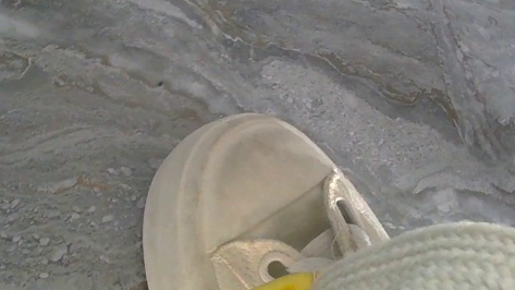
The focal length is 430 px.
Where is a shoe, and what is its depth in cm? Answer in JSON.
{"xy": [249, 206], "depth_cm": 16.8}
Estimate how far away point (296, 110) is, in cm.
26.6
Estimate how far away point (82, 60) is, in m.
0.21
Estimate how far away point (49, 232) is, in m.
0.17
